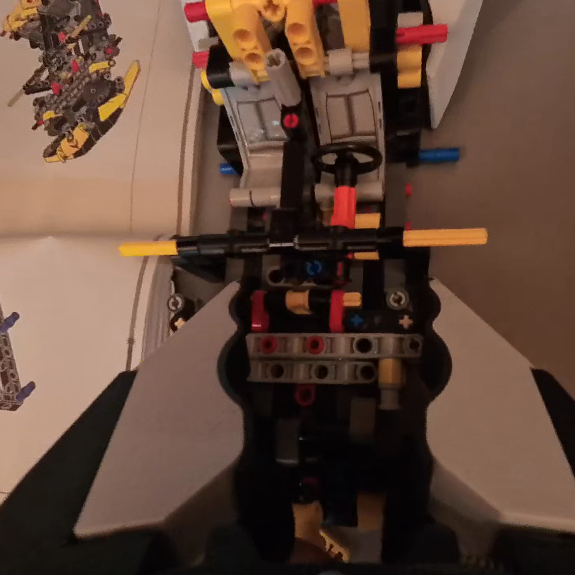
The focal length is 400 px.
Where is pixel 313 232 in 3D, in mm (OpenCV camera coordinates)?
(9, -16, 126)

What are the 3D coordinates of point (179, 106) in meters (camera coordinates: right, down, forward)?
(-0.049, -0.085, 0.208)

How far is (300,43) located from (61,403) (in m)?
0.164

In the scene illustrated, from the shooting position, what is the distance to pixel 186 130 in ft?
0.664

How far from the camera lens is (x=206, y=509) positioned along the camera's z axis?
0.065 metres

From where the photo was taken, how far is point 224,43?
137 millimetres

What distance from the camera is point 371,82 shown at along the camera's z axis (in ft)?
0.442

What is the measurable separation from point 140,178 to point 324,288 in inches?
4.56

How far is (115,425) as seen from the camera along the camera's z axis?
81mm

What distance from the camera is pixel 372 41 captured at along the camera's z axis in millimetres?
132

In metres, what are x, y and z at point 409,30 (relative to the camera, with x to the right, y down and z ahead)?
(0.039, -0.079, 0.126)

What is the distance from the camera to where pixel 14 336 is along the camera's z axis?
0.191 metres

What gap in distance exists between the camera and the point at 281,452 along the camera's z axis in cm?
12.6

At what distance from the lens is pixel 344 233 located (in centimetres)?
12.4
